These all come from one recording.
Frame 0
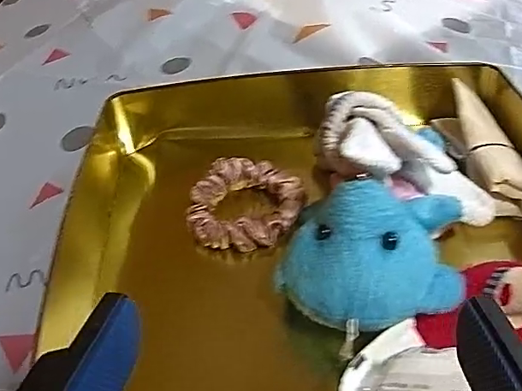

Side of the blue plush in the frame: right.
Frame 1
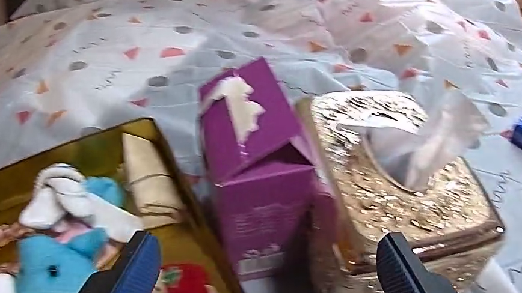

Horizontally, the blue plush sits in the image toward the left.
